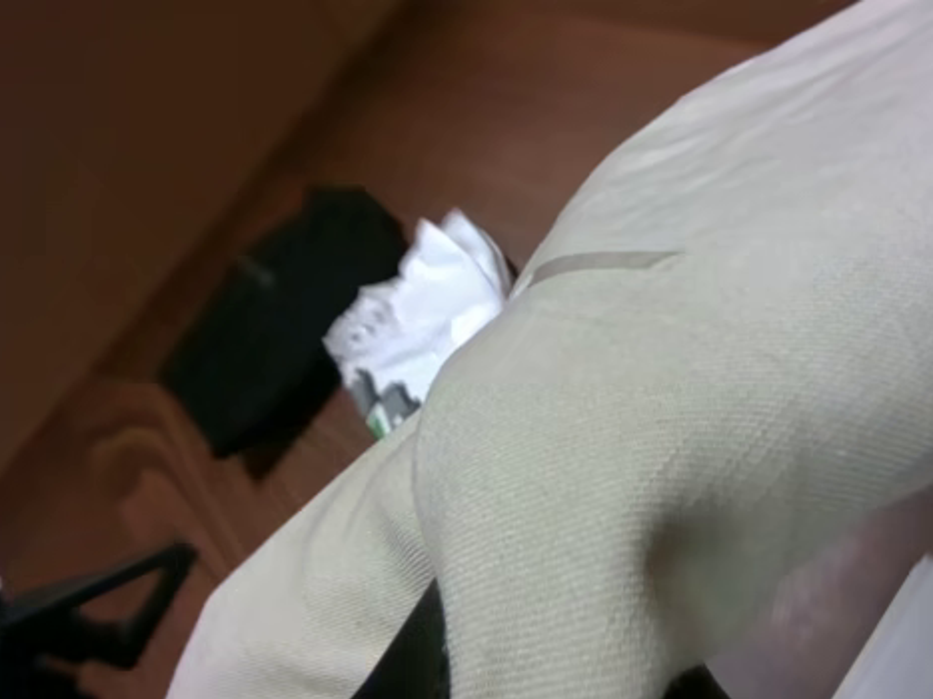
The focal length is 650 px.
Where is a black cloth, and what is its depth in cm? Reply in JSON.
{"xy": [248, 372], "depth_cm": 54.4}
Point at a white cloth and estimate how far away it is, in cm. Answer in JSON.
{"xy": [578, 498], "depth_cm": 7.7}
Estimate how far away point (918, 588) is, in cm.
31.9
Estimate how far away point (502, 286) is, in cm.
48.5
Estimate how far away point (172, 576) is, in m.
0.325
